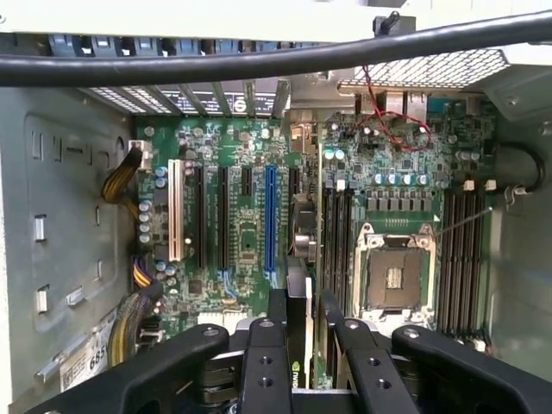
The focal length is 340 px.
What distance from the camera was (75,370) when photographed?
21.2 cm

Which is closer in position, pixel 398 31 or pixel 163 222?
pixel 398 31

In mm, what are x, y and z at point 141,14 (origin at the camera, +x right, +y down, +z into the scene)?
(-56, -82, 141)

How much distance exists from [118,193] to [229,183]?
0.095 meters

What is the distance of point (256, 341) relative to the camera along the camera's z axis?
0.099 metres

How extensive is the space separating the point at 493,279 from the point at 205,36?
32.0 centimetres

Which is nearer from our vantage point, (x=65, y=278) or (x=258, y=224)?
(x=65, y=278)

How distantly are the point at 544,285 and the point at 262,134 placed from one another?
0.255 meters

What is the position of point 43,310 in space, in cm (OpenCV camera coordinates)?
(-12.3, 5.3, 17.9)

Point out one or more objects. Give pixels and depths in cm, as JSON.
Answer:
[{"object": "gpu", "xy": [299, 349], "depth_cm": 14.0}]

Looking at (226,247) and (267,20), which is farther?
(226,247)

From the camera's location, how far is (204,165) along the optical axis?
11.74 inches

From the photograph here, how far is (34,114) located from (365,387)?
0.191 meters

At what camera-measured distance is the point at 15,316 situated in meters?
0.159

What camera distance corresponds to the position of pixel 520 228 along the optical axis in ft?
0.932

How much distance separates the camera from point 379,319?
1.018ft

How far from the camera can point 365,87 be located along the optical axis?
26.4 centimetres

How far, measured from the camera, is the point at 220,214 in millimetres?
296
